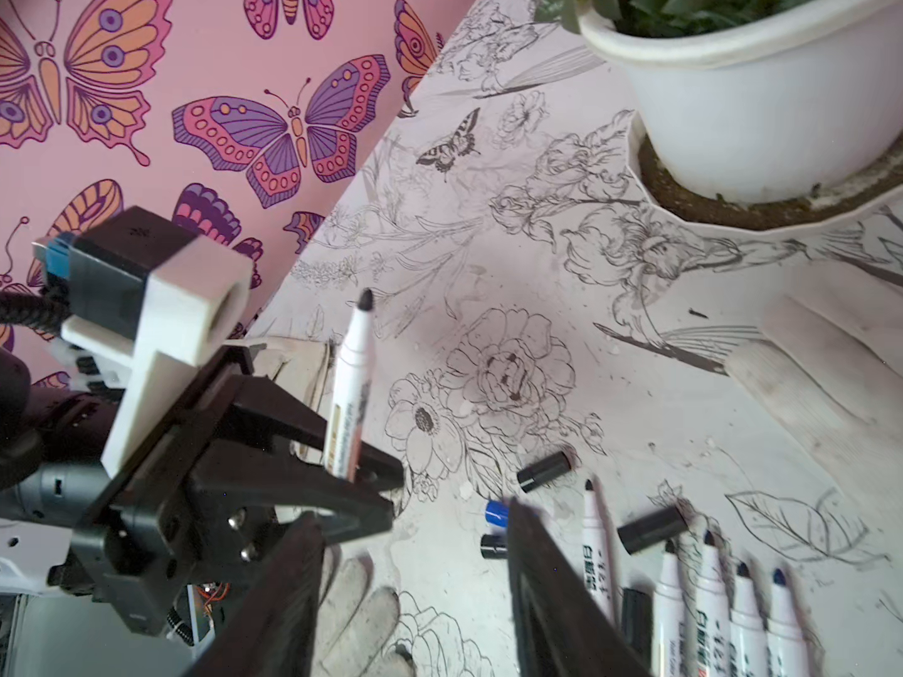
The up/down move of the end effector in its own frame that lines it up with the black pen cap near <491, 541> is 0.174 metres down.
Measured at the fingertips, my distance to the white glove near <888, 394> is 0.245 metres.
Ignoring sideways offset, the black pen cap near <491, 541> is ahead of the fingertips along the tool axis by 0.121 metres.
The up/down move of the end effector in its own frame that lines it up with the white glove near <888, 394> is 0.040 metres down.
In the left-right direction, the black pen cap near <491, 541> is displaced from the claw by 0.051 metres to the right.
